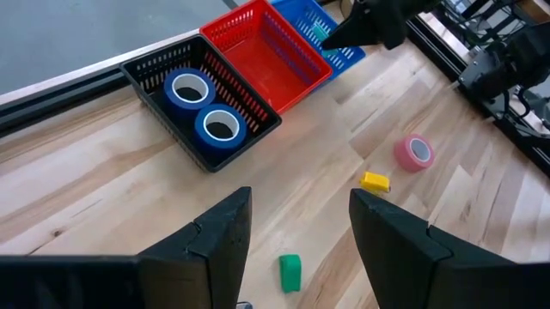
To approach the blue tape roll seen at column 184, row 77 from the side facing the green block seen at column 289, row 260, do I come in from the left or right, in the camera view?
Right.

For a loop over y counting up from 0 in top-left-origin pixel coordinates, which is reached first, the pink tape roll seen at column 413, row 150 or the green block seen at column 289, row 260?
The pink tape roll.

Moving from the blue tape roll seen at column 184, row 77 to the green block seen at column 289, row 260, does the horizontal pixel coordinate increase?
Yes.

Using the usual image convention with the origin at the top-left corner, which has a smaller row index: the pink tape roll seen at column 413, row 150 or the blue tape roll seen at column 184, row 77?
The blue tape roll.

